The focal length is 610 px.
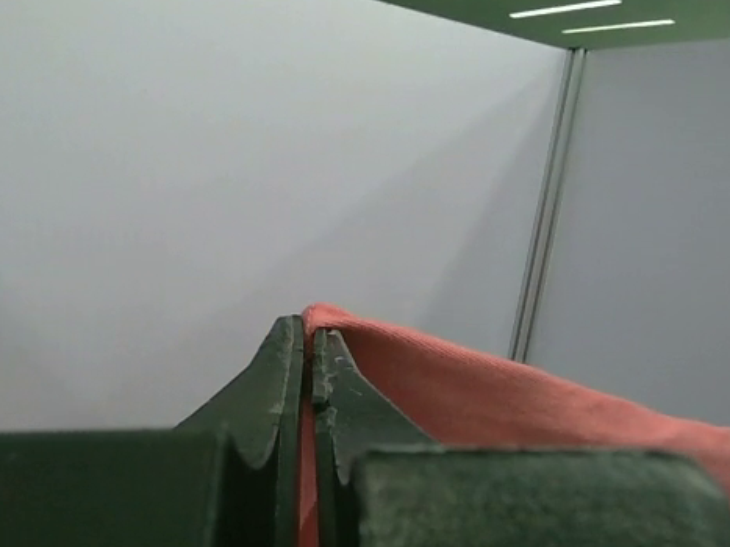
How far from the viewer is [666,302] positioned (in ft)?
3.23

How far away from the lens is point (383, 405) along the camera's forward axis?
9.3 cm

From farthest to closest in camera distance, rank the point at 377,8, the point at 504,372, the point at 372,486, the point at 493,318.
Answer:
1. the point at 493,318
2. the point at 377,8
3. the point at 504,372
4. the point at 372,486

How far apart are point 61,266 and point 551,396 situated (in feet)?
2.24

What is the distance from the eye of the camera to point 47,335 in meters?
0.75

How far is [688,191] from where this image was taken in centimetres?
95.3

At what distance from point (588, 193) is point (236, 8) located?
2.219ft

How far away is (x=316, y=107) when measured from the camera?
34.25 inches

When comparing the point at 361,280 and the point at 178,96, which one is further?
the point at 361,280

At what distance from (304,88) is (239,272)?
27.8 centimetres

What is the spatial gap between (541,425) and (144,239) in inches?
26.39

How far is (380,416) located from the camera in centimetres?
8.8

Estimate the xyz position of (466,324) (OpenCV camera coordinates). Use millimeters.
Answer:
(186, 93, 1150)

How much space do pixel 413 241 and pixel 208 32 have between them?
0.47 m

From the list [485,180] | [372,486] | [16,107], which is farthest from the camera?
[485,180]

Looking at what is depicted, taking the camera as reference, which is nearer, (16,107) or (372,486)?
(372,486)

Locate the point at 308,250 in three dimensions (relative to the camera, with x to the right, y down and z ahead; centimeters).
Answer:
(-8.7, -3.5, 92.6)

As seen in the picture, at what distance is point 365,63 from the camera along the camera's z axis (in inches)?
35.11

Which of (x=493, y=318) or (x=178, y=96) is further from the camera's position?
(x=493, y=318)

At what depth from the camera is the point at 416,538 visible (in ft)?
0.10

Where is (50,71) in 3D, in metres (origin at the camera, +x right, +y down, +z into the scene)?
(-0.364, -0.235, 0.670)

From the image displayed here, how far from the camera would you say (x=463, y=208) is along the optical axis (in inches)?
42.19

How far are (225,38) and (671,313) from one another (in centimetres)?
77.6
